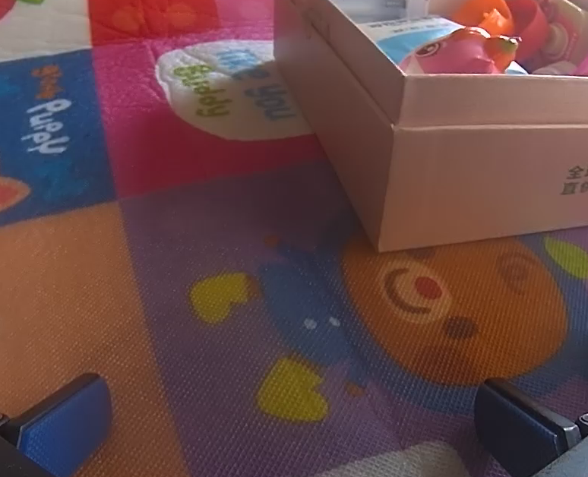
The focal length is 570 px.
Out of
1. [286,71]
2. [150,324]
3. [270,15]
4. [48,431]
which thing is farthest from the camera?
[270,15]

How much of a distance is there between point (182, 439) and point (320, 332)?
0.182 feet

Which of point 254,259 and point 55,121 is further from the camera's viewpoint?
point 55,121

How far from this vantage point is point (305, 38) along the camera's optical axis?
0.268 meters

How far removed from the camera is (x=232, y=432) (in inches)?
5.80

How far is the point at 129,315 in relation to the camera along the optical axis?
180 mm

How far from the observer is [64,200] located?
9.03 inches

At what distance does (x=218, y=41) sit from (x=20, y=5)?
156mm

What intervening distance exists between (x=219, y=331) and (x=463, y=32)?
0.448ft

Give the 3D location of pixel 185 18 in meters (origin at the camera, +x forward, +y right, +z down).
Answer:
(0.400, -0.081, -0.165)

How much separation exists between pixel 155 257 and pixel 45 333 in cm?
5.0

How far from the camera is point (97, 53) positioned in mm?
363

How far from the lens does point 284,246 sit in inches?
8.23

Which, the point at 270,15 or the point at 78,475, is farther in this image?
the point at 270,15

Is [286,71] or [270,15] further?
[270,15]

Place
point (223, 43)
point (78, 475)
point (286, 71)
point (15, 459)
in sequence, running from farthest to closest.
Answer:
1. point (223, 43)
2. point (286, 71)
3. point (78, 475)
4. point (15, 459)

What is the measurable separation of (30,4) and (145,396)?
13.39 inches

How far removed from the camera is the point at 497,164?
18.9cm

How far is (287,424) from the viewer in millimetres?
150

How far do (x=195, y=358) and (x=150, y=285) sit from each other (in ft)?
0.119

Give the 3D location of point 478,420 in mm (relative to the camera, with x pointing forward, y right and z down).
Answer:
(143, 50, 49)

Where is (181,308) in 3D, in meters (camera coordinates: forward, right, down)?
(0.183, -0.037, 0.023)

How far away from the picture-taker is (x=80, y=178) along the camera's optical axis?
242 millimetres
